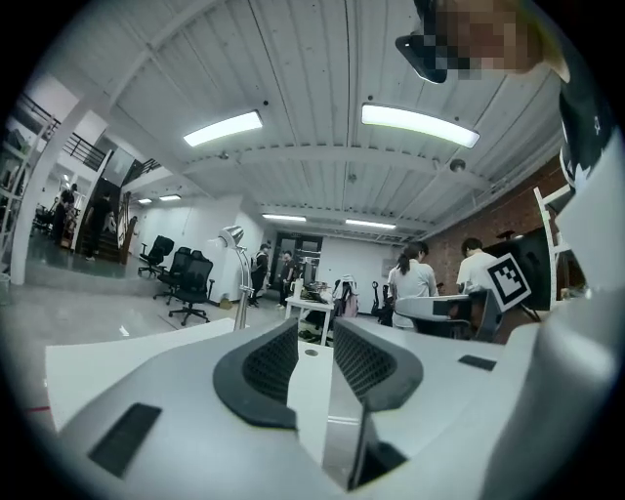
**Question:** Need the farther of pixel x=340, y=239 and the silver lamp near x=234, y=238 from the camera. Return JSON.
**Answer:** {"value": "pixel x=340, y=239"}

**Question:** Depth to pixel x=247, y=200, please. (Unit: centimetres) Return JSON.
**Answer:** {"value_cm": 362.7}

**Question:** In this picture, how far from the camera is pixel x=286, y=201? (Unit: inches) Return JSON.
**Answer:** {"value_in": 146.4}

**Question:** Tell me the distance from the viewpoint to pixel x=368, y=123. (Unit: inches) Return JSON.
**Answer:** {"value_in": 43.5}

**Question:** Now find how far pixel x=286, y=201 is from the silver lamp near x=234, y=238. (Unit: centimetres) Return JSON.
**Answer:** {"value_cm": 360.9}

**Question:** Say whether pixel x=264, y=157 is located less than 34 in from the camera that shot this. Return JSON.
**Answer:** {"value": false}

